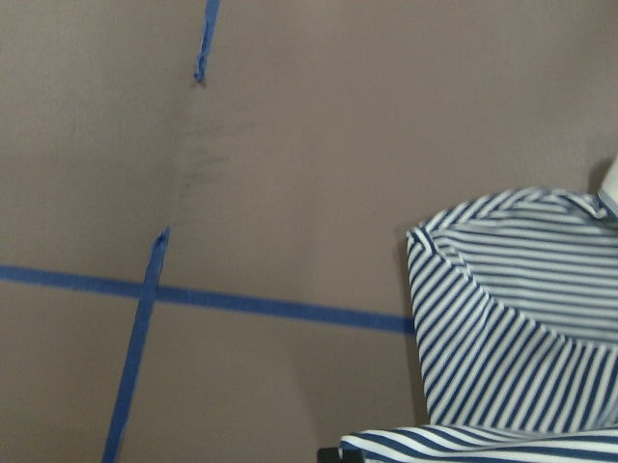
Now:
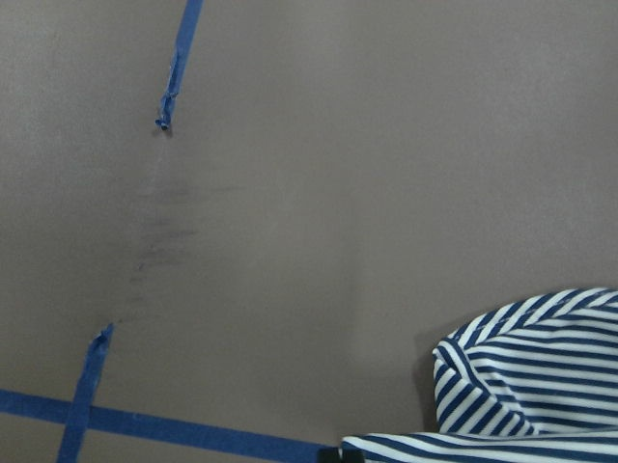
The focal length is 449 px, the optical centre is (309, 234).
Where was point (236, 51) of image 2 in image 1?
[253, 18]
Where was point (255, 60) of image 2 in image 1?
[269, 24]
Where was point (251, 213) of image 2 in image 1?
[269, 143]
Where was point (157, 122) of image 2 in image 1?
[194, 76]
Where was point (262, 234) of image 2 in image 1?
[278, 159]
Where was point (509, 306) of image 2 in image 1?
[465, 203]
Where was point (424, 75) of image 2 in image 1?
[404, 31]
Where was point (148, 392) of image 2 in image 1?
[198, 273]
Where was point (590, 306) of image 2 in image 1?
[528, 200]
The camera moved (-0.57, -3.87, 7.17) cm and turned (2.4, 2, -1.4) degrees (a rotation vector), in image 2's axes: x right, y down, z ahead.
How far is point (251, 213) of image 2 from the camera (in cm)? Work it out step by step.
In image 1: (269, 143)
Lens distortion: small
Without the rotation = (269, 143) rotated by (-2.4, -2, 1.4) degrees = (256, 161)
Disparity in y = 161 - 213 = -52 px
Pixels from centre = 161 - 234 = -73 px
Depth = (focal length * move down - pixels from centre * move ahead) / disparity = (449 * (-3.87) - (-73) * 7.17) / (-52) = (-1737.63 - (-523.41)) / (-52) = -1214.22 / (-52) = 23.4 cm
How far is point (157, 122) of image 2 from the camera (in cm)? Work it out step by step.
In image 1: (194, 76)
Lens distortion: small
Without the rotation = (194, 76) rotated by (-2.4, -2, 1.4) degrees = (183, 93)
Disparity in y = 93 - 122 = -29 px
Pixels from centre = 93 - 234 = -141 px
Depth = (focal length * move down - pixels from centre * move ahead) / disparity = (449 * (-3.87) - (-141) * 7.17) / (-29) = (-1737.63 - (-1010.97)) / (-29) = -726.66 / (-29) = 25.1 cm
